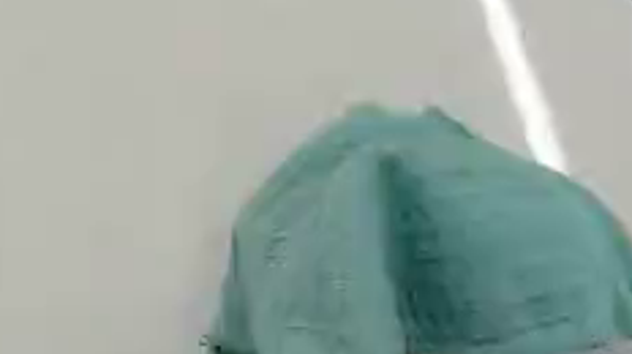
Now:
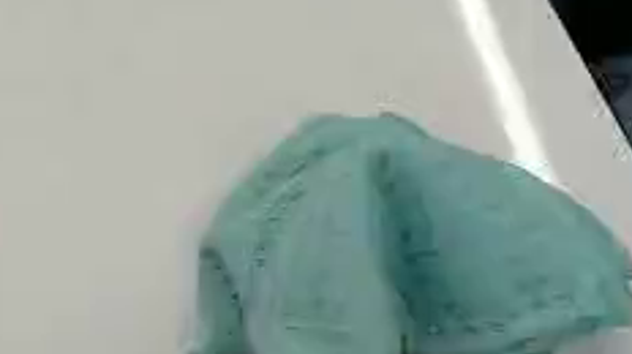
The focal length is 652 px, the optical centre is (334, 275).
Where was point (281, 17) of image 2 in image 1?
out of view
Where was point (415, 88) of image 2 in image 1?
out of view
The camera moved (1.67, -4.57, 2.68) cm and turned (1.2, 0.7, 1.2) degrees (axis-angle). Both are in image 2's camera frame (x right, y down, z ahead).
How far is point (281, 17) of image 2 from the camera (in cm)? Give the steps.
Same point in image 1: out of view, so can't triangulate
Estimated depth ≈ 29.7 cm
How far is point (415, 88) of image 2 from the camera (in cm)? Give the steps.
Same point in image 1: out of view, so can't triangulate
Estimated depth ≈ 27.7 cm
